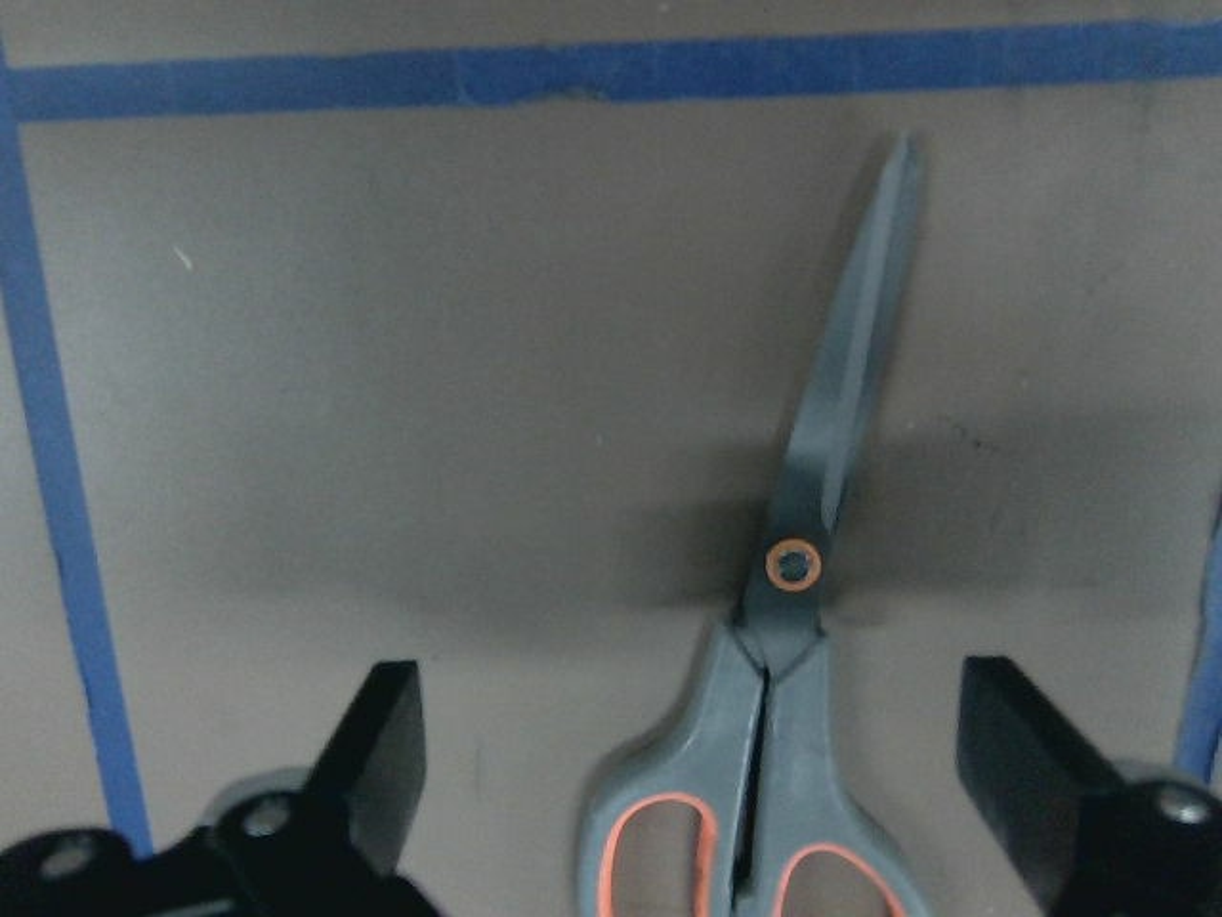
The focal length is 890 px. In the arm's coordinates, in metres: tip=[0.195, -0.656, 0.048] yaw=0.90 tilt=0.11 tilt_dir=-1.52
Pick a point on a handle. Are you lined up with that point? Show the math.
Handle: at (697, 763)
Spot straight below the gripper: (697, 577)
Gap right in the image ≈ -0.001 m
Gap up in the image ≈ -0.044 m
Image right, in the arm's axes = (cos(yaw), sin(yaw)) = (cos(0.90), sin(0.90)) = (0.622, 0.783)
Image up, in the arm's axes = (-sin(yaw), cos(yaw)) = (-0.783, 0.622)
Move = gap right · image right + gap up · image up = -0.001 · (0.622, 0.783) + (-0.044) · (-0.783, 0.622) = (0.034, -0.028) m
Target = tip + move = (0.195, -0.656) + (0.034, -0.028) = (0.229, -0.684) m
Length of the move = √(0.034² + (-0.028)²) = 0.044 m
Lined up (within 0.02 m)? 0.044 ≥ 0.02, so no
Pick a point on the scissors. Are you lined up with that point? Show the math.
Scissors: at (745, 759)
Spot straight below the gripper: (697, 577)
Gap right in the image ≈ 0.011 m
Gap up in the image ≈ -0.043 m
Image right, in the arm's axes = (cos(yaw), sin(yaw)) = (cos(0.90), sin(0.90)) = (0.622, 0.783)
Image up, in the arm's axes = (-sin(yaw), cos(yaw)) = (-0.783, 0.622)
Move = gap right · image right + gap up · image up = 0.011 · (0.622, 0.783) + (-0.043) · (-0.783, 0.622) = (0.041, -0.018) m
Target = tip + move = (0.195, -0.656) + (0.041, -0.018) = (0.236, -0.674) m
Length of the move = √(0.041² + (-0.018)²) = 0.045 m
Lined up (within 0.02 m)? 0.045 ≥ 0.02, so no
